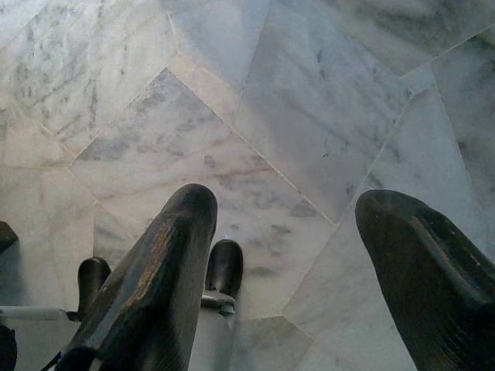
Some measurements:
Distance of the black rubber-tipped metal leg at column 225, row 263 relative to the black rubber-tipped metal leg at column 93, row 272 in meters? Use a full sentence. In the real scene, the black rubber-tipped metal leg at column 93, row 272 and the black rubber-tipped metal leg at column 225, row 263 are separated by 0.274 meters, point to point.
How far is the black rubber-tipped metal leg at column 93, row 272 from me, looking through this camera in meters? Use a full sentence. The black rubber-tipped metal leg at column 93, row 272 lies at roughly 0.636 meters from the camera.
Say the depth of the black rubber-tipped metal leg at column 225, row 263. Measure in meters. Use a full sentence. The distance between the lens and the black rubber-tipped metal leg at column 225, row 263 is 0.615 meters.
